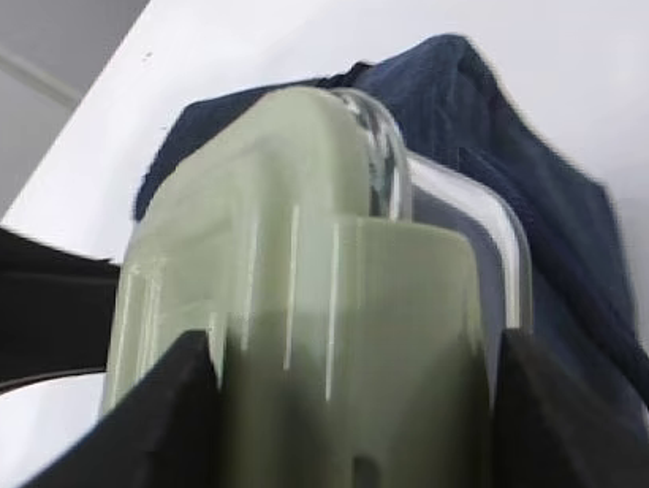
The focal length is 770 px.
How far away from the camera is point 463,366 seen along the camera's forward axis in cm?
10.9

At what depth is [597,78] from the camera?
1.362ft

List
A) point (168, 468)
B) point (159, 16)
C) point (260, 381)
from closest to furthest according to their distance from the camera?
point (168, 468)
point (260, 381)
point (159, 16)

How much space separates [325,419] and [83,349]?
0.551 feet

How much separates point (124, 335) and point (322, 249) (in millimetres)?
78

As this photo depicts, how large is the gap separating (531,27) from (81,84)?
3.415ft

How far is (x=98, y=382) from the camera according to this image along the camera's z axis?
578 millimetres

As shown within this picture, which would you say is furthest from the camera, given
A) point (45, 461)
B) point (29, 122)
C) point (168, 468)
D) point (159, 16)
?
point (29, 122)

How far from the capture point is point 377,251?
0.105 meters

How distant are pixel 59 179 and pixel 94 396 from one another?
0.845ft

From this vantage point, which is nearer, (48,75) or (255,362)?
(255,362)

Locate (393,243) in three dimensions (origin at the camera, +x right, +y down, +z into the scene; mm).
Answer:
(9, 0, 106)

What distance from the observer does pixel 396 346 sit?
0.104 meters

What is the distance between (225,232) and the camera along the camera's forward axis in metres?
0.132

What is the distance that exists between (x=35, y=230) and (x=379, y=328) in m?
0.692

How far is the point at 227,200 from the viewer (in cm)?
13.1

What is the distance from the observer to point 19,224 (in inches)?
30.11

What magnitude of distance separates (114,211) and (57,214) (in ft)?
0.284

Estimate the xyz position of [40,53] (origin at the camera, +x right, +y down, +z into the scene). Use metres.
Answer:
(-0.460, -0.310, 1.282)

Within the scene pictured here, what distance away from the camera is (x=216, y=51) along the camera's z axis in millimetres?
669

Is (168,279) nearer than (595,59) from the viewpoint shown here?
Yes

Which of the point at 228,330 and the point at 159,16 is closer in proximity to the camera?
the point at 228,330

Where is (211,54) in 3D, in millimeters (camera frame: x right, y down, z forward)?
(-98, -164, 673)
